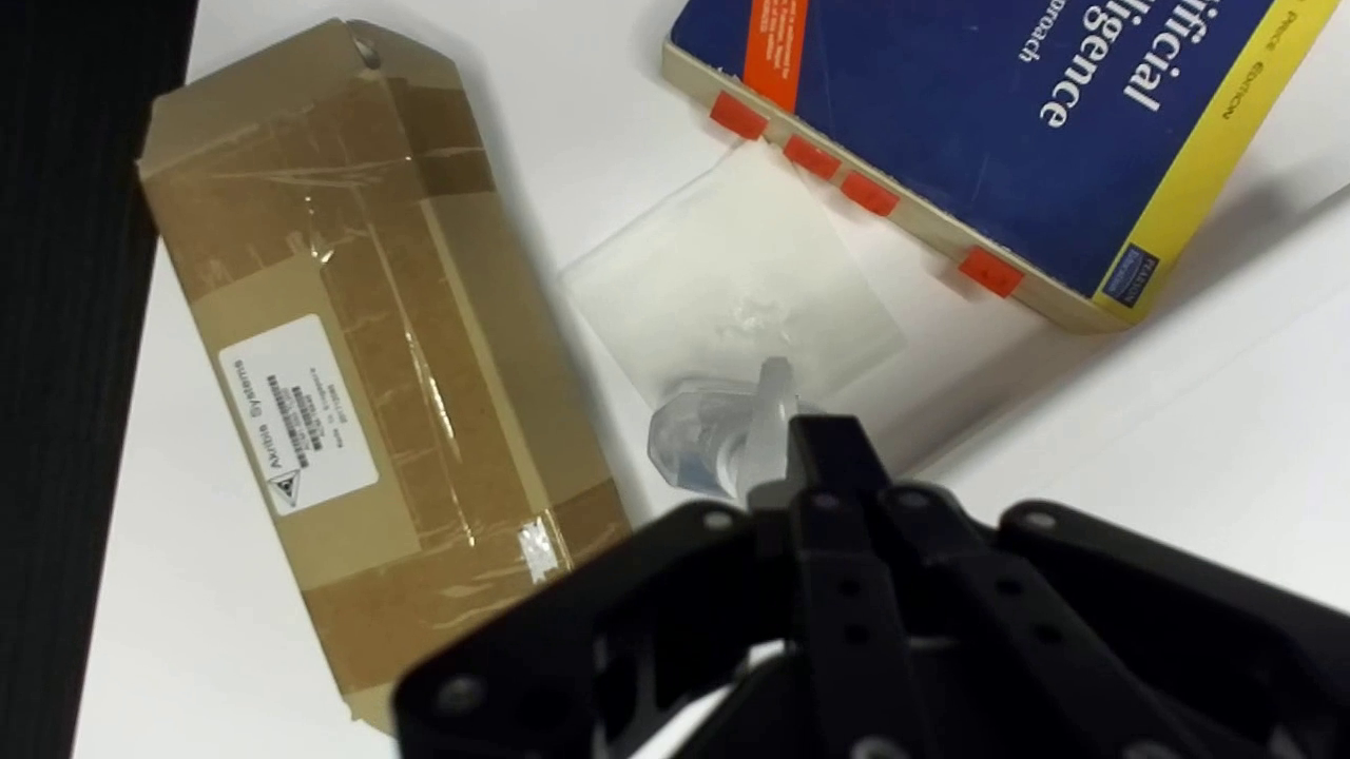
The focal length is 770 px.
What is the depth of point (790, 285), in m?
0.381
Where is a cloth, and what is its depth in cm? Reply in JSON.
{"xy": [717, 275], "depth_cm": 38.0}
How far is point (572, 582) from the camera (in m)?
0.106
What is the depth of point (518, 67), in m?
0.375
